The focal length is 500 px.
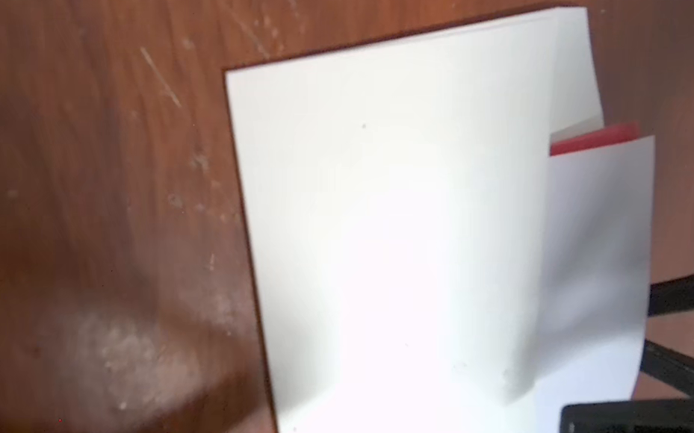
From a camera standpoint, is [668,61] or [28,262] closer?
[28,262]

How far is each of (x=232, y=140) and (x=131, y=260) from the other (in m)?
0.027

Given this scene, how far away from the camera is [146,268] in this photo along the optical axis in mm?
83

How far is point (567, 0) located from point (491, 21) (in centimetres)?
4.0

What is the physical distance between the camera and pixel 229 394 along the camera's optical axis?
0.332ft

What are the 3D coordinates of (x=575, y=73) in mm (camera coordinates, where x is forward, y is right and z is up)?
(172, 71, 43)

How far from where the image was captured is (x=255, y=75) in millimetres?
91

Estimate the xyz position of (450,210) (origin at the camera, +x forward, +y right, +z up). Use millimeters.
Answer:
(139, 26, 1)

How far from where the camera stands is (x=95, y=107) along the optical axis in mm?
72

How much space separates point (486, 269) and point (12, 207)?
12.6cm

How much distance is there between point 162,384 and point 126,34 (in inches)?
2.27

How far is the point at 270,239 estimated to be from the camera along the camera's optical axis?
0.100m

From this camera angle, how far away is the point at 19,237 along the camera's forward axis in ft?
0.224

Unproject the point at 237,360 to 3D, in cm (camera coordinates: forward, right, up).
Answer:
(10.1, -2.3, -2.7)

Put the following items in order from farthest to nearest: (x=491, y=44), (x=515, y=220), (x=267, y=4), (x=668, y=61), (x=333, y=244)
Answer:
(x=668, y=61), (x=515, y=220), (x=491, y=44), (x=333, y=244), (x=267, y=4)

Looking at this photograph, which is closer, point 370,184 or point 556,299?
point 370,184

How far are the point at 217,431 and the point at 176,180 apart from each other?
50 mm

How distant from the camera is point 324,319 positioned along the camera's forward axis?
0.115 metres

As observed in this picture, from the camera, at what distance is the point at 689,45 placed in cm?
24.2

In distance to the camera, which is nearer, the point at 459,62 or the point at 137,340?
the point at 137,340

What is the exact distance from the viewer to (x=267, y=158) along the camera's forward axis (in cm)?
9.6

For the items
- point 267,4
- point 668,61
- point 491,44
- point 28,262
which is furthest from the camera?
point 668,61

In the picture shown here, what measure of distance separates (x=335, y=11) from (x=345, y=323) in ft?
0.213
